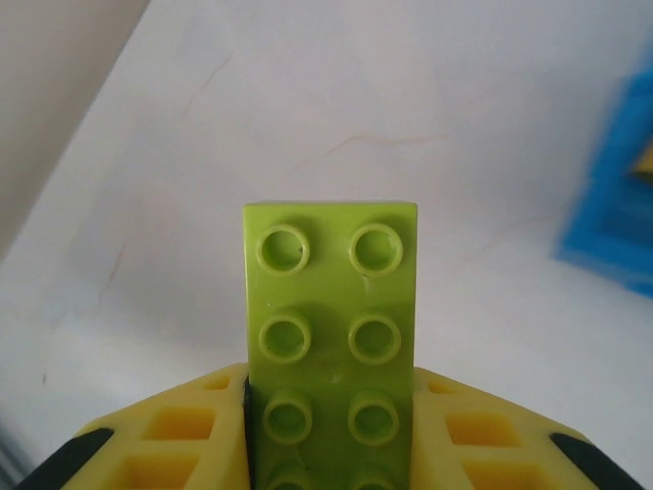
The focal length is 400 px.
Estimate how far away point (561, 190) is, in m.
0.288
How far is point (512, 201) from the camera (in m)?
0.299
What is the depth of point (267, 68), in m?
0.443
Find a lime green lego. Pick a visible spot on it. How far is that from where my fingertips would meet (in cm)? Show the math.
Where the fingertips would meet: pixel (330, 388), depth ≈ 9.4 cm
Lime green lego: pixel (330, 265), depth ≈ 7.5 cm
Ahead = object depth - fingertip depth = 7.5 - 9.4 = -1.9 cm
Right of the fingertips ≈ 0.0 cm
Down from the fingertips ≈ -3.0 cm
Total distance = √(ahead² + right² + down²) = √((-1.9)² + 0.0² + (-3.0)²) = 3.6 cm
